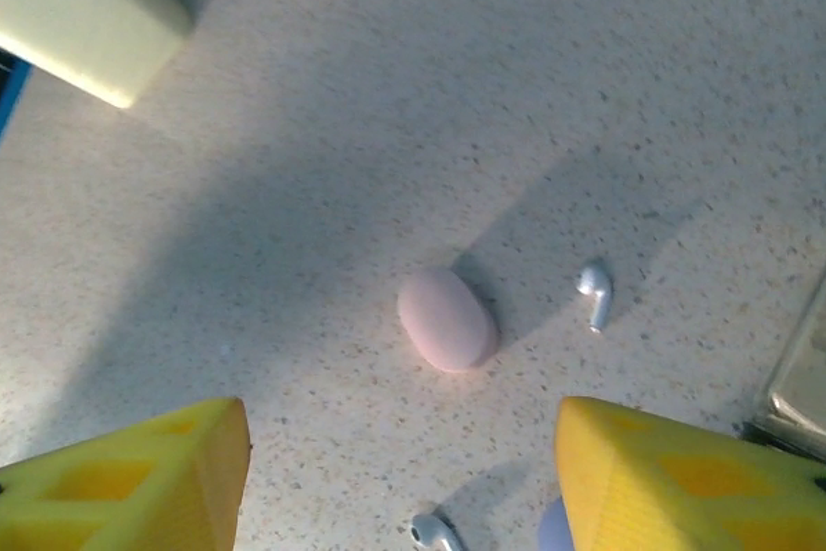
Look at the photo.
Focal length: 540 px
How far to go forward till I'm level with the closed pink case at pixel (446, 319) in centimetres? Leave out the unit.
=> 16.1
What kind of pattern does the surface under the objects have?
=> Small scattered speckles
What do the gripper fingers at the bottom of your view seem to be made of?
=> Plastic or rubber
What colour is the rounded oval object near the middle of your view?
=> Pale pink
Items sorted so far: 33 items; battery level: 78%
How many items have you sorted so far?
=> 33 items
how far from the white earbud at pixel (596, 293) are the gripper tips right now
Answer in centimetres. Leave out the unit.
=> 20.2
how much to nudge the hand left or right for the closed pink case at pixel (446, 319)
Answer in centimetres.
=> right: 2.6
